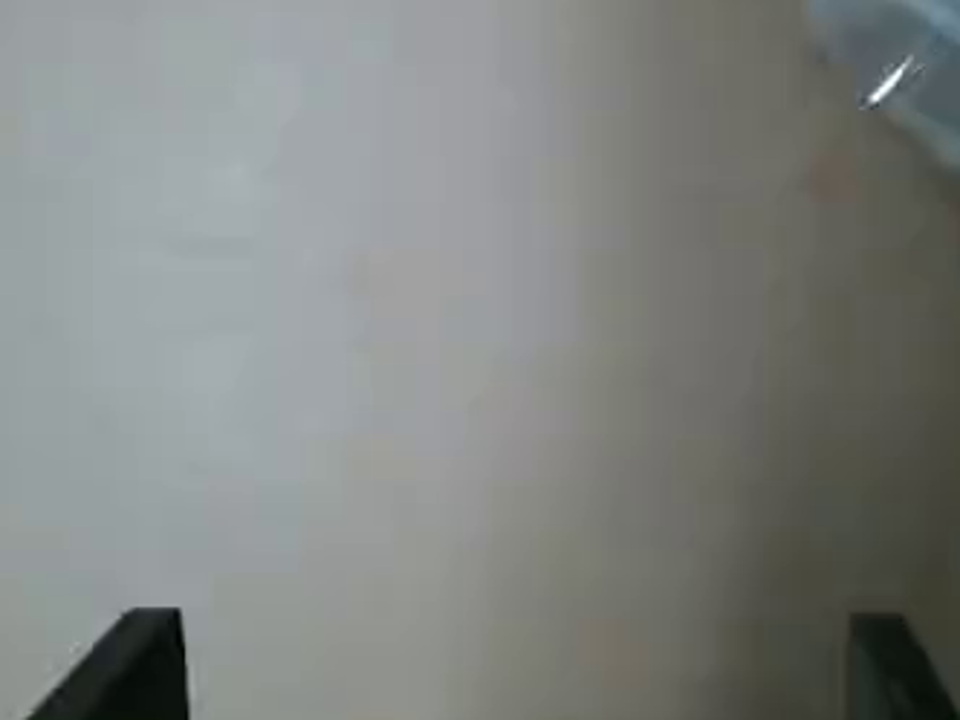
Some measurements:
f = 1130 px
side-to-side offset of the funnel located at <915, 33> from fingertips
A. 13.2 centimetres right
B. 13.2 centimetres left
A
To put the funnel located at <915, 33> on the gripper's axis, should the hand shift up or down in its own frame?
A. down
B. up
B
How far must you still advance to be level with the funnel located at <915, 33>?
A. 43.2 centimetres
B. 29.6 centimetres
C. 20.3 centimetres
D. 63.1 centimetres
B
